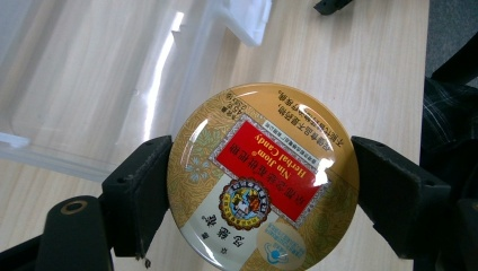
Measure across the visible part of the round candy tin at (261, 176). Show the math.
True size ≈ 6.6 cm
Opposite edges: (168, 176), (357, 176)
Size in the image = 357 - 168 = 189 px
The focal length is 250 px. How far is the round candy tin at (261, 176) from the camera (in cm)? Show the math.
Depth = focal length · true size / size in the image = 250 · 6.6 / 189 = 8.7 cm
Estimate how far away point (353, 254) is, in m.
0.223
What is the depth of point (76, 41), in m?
0.251
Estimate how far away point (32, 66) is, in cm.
24.3
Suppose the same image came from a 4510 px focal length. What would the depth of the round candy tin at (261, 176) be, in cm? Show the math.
Depth = focal length · true size / size in the image = 4510 · 6.6 / 189 = 157.5 cm
